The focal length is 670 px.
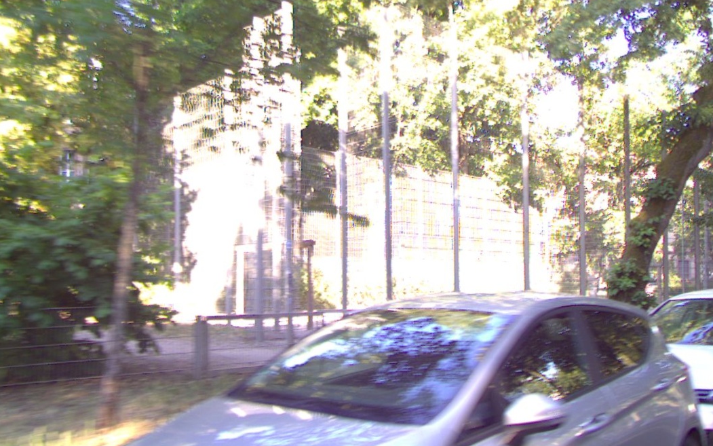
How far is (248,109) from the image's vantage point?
575 cm

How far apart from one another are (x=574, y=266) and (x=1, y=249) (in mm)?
12750

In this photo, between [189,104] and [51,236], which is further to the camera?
[51,236]

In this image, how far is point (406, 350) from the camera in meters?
4.36

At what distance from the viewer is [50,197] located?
8559 millimetres

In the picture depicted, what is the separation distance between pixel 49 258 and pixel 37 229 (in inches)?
43.7

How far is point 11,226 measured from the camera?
742 cm

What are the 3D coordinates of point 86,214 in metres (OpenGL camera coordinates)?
(-3.39, 0.09, -8.38)

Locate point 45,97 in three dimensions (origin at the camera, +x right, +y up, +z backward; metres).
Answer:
(-3.44, 1.32, -7.46)

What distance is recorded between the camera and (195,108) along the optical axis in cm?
518

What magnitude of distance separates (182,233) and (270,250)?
33.4ft

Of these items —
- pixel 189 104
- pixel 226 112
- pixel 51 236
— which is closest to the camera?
pixel 189 104

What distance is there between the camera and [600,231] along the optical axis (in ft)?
57.1

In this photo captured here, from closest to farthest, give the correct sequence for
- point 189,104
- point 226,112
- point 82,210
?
point 189,104 → point 226,112 → point 82,210

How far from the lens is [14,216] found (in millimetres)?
8046

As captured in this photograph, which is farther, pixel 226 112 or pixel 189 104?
pixel 226 112

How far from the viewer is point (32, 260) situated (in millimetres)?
7793

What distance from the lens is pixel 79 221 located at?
7.70 m

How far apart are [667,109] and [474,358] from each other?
31.8 ft

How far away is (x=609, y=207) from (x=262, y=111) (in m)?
14.3

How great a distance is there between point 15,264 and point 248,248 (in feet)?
20.3

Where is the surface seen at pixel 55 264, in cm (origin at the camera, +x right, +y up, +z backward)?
(-345, -46, -760)
